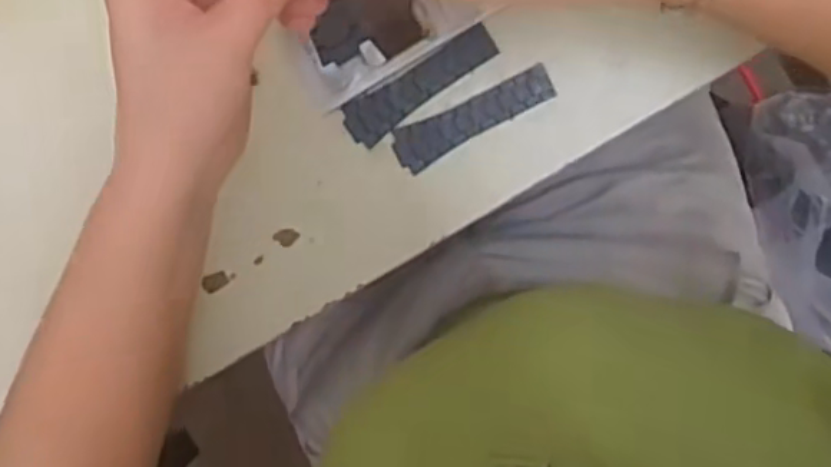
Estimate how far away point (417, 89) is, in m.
0.425
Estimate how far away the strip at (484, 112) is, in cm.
42.9
